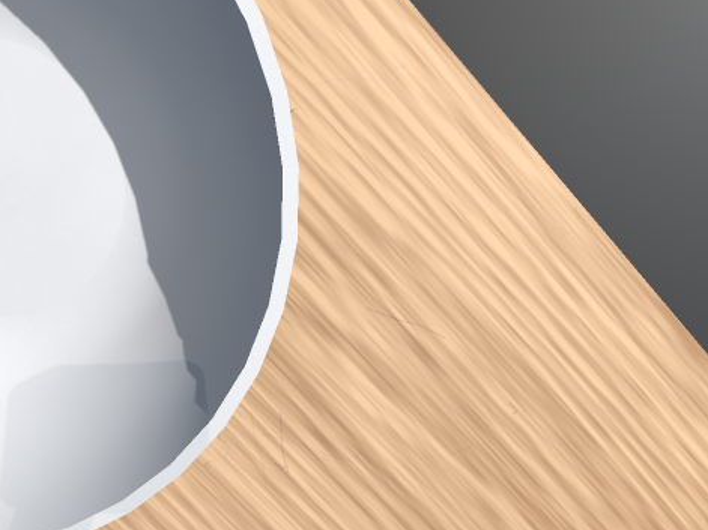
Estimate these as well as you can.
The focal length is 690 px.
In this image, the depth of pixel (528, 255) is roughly 17.2 cm.
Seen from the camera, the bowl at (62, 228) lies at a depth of 16.9 cm.
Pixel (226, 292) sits 15.1 cm from the camera.
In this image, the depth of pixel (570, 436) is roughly 18.0 cm.
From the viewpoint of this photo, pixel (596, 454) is 18.1 cm away.
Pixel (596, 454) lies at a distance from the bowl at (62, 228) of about 14.8 cm.
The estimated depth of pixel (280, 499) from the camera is 18.4 cm.
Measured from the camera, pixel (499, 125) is 16.8 cm away.
